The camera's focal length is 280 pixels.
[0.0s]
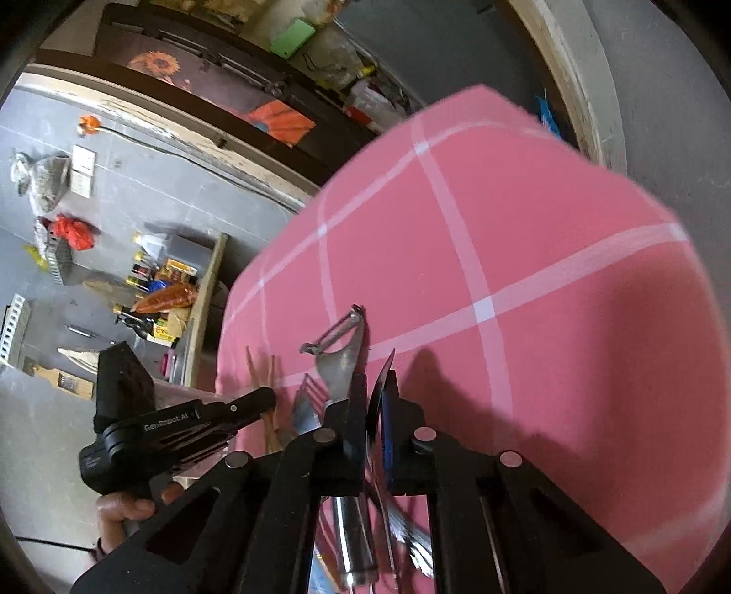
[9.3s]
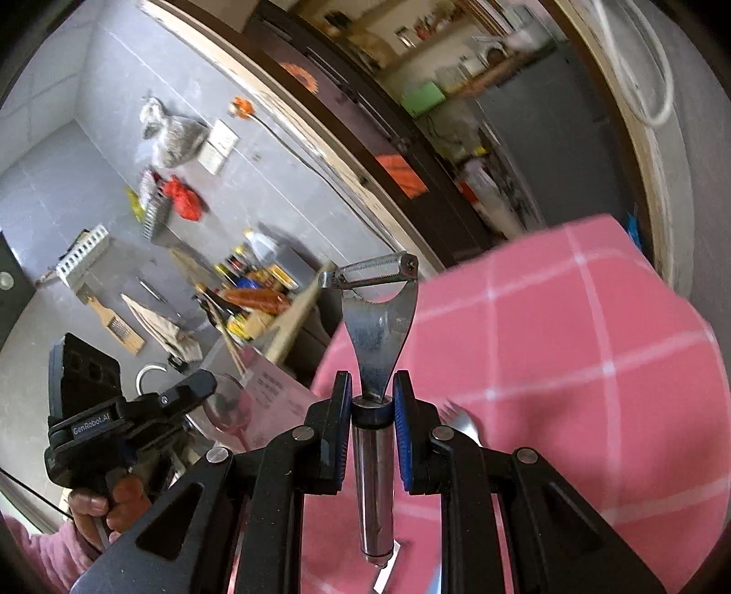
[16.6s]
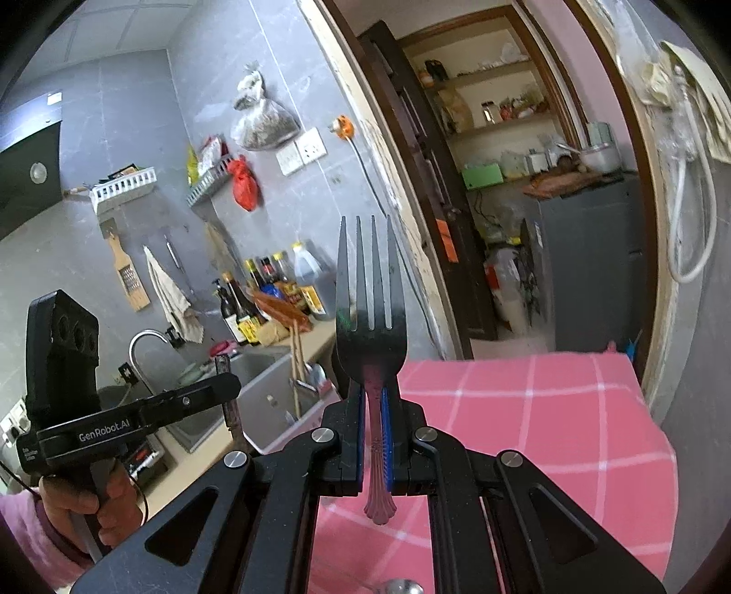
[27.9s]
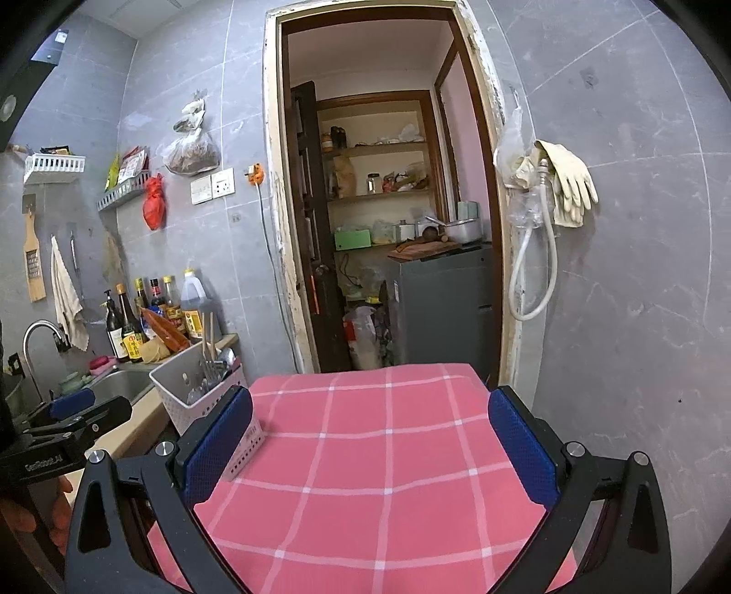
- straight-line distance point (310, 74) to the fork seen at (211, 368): 229.0 centimetres
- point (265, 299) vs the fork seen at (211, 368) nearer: the fork seen at (211, 368)
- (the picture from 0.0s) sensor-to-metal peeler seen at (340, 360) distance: 16.5 centimetres
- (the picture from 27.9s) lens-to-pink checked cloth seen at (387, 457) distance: 33.9 centimetres
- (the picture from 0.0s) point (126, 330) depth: 77.1 centimetres
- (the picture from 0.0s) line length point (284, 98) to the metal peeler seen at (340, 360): 134.4 centimetres
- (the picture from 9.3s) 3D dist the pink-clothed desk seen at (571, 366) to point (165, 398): 28.9 centimetres
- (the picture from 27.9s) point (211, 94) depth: 65.0 centimetres
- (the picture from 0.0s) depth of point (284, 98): 98.5 centimetres
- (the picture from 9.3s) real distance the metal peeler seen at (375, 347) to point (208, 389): 12.4 centimetres
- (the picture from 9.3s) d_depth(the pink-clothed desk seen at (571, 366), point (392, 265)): 5.2 centimetres
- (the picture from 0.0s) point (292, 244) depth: 24.7 centimetres
